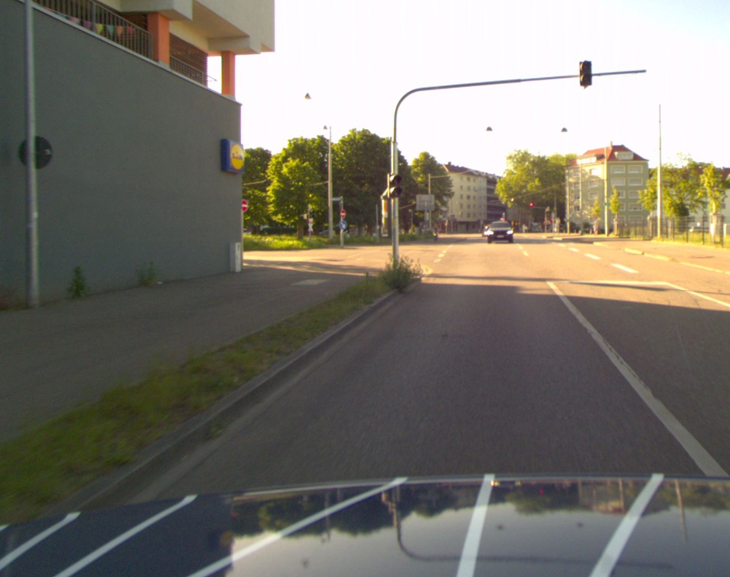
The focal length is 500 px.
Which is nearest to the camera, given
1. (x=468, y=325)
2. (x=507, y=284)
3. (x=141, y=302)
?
(x=468, y=325)

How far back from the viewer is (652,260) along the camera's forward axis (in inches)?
777

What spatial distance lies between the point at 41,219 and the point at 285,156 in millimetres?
49762

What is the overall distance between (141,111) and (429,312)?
29.0ft

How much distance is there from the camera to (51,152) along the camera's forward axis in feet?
37.0

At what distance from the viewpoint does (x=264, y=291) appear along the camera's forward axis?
42.9 feet

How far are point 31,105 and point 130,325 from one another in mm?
4741

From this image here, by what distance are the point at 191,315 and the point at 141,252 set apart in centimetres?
440

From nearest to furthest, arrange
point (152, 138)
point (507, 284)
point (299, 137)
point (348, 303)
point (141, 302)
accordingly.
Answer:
point (348, 303) → point (141, 302) → point (507, 284) → point (152, 138) → point (299, 137)

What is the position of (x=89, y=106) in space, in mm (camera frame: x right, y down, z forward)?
(-5574, -3924, 12005)

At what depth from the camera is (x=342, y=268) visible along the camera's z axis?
19216mm

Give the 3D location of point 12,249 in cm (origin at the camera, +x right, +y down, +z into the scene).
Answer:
(-596, -80, 1072)

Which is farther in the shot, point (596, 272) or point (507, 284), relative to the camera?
point (596, 272)

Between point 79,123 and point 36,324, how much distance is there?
4470 millimetres

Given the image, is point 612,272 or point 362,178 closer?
point 612,272

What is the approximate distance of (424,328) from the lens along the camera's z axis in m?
8.30

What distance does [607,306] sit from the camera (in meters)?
8.94

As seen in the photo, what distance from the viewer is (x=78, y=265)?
12074mm

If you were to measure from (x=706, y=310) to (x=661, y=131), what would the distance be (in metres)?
30.1

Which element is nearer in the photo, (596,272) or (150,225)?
(150,225)

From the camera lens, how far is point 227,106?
1695 cm

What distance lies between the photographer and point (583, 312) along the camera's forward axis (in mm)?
8362

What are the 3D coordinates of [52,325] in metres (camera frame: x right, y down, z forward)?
(-4.78, 0.50, 9.75)
